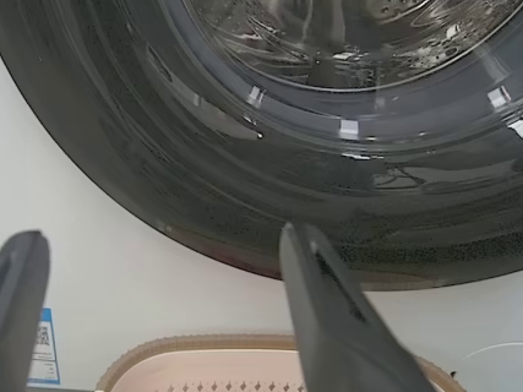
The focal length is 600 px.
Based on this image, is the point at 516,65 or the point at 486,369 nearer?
the point at 516,65

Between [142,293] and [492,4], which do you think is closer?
[492,4]

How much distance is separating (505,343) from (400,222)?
201 millimetres

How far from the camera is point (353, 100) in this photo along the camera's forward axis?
16.32 inches

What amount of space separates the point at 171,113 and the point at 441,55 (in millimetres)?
183

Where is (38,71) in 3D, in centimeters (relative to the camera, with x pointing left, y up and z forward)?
(12.4, 6.9, 32.1)

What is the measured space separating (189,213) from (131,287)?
0.119 meters

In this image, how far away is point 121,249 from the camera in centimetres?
45.0

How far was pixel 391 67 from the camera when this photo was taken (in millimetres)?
410

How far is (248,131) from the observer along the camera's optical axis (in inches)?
15.10

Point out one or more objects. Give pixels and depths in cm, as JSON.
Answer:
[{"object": "door", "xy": [181, 186], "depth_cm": 37.9}]

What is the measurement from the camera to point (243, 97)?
1.268 ft

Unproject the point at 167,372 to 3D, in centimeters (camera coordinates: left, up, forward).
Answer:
(7.7, -14.1, 49.4)

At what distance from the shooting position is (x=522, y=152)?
1.296ft

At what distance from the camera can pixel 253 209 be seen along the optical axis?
394 mm

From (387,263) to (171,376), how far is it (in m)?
0.201

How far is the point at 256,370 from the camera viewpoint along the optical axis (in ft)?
1.671
